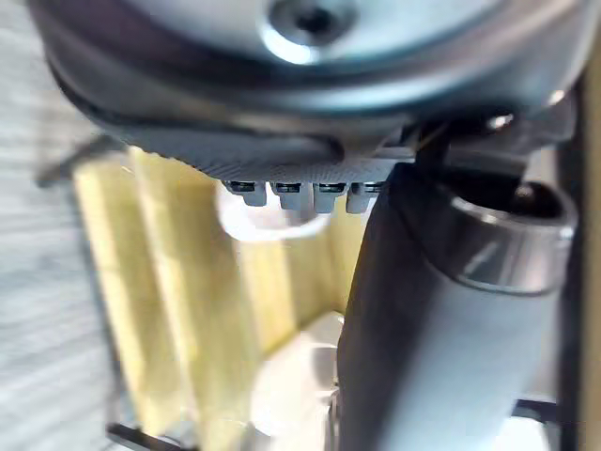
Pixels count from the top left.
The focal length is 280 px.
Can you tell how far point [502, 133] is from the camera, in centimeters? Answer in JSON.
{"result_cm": 4.5}

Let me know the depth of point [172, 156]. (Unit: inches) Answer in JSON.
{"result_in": 2.7}

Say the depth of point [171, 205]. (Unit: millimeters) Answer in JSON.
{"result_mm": 423}

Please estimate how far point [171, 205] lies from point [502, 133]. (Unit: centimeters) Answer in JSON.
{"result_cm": 45.1}

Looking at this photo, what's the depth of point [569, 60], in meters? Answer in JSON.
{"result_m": 0.037}

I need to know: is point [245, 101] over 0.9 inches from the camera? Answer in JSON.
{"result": true}

